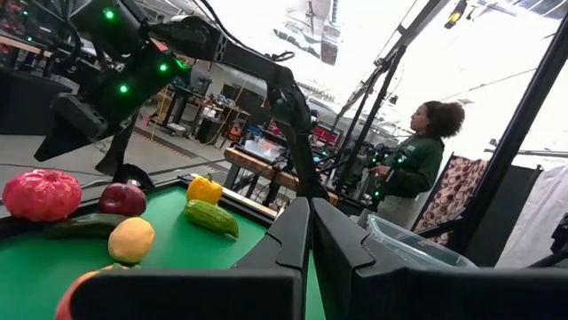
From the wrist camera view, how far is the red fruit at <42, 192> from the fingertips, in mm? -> The gap is 438 millimetres.
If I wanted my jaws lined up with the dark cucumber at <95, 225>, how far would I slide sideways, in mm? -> 289 millimetres to the left or so.
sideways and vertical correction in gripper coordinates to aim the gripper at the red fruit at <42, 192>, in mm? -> It's 341 millimetres to the left and 114 millimetres down.
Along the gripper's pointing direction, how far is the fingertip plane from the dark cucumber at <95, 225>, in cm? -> Around 26.2 centimetres to go.
